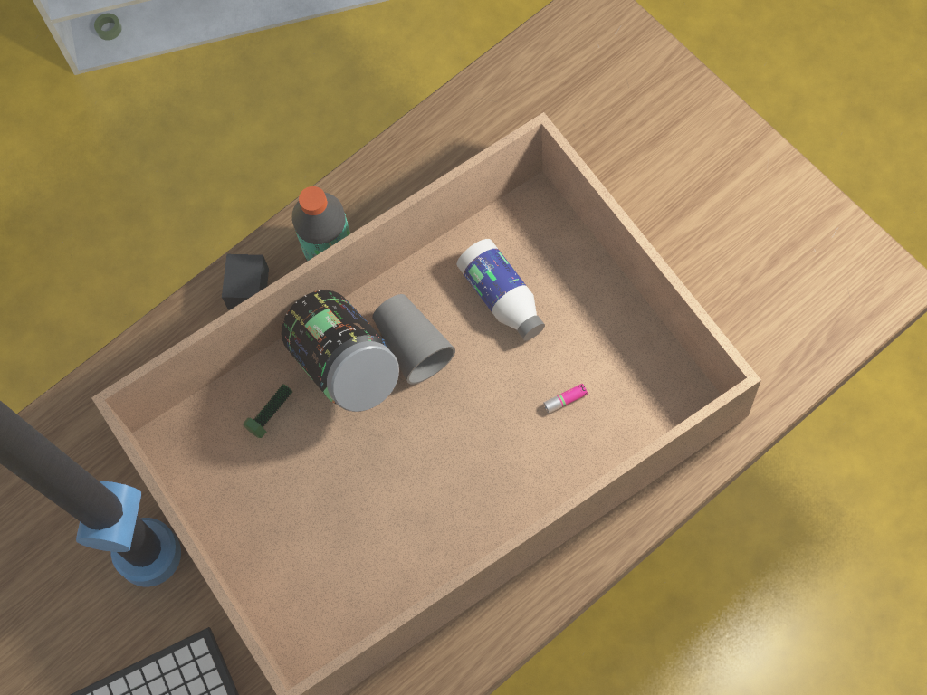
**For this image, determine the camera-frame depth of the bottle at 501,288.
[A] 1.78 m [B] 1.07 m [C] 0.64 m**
[A] 1.78 m

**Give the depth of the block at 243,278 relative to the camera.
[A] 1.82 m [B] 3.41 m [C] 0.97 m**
[A] 1.82 m

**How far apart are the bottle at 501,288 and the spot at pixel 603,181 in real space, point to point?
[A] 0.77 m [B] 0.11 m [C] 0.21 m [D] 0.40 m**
[C] 0.21 m

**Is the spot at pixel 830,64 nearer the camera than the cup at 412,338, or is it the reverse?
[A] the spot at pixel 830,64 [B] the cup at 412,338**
[B] the cup at 412,338

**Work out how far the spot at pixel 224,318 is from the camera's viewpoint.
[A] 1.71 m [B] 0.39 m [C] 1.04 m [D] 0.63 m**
[A] 1.71 m

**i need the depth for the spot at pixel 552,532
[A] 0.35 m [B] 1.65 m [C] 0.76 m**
[B] 1.65 m

